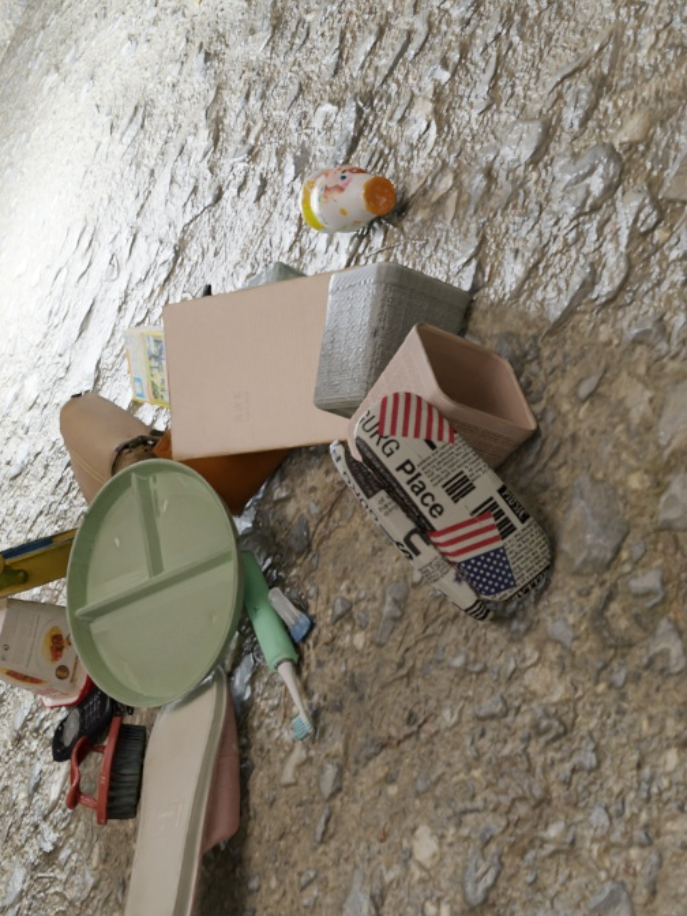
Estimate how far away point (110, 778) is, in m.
1.125
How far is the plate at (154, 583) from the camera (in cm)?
116.3
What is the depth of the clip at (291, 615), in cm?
107.3
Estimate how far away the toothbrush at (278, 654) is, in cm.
107.6
